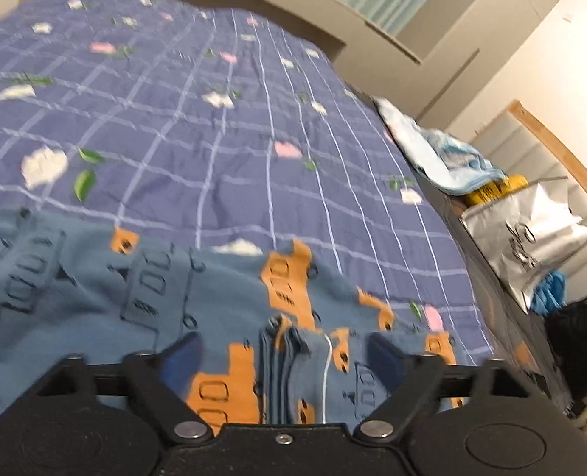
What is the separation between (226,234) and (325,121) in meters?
0.395

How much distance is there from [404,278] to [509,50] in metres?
2.312

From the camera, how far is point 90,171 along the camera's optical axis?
219 millimetres

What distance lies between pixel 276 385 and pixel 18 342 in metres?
0.145

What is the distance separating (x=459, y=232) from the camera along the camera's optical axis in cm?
74.8

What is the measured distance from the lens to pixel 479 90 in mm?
1816

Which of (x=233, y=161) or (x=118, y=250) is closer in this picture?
(x=118, y=250)

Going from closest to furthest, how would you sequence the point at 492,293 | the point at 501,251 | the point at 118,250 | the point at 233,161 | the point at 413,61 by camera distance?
the point at 118,250 → the point at 233,161 → the point at 492,293 → the point at 501,251 → the point at 413,61

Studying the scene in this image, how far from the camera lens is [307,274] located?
254 mm

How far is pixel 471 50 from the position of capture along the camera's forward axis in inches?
62.17

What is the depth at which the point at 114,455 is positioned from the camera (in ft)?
0.142

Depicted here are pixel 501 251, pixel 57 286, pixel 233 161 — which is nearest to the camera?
pixel 57 286

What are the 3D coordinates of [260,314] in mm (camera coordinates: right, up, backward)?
(-21, -49, -201)

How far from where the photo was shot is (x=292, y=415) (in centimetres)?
15.5

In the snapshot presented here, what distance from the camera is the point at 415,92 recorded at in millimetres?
1815

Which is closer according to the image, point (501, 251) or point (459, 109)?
point (501, 251)

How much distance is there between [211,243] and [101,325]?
116mm

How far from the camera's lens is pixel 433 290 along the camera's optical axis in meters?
0.385

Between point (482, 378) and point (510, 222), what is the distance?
2.688 ft

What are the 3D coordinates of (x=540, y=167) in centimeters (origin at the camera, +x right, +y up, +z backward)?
(121.5, 37.3, -118.7)

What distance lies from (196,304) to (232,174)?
0.542ft

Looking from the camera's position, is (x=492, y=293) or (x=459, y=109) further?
(x=459, y=109)

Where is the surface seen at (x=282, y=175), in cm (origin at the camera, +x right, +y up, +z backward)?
(-1.1, 6.8, -34.2)
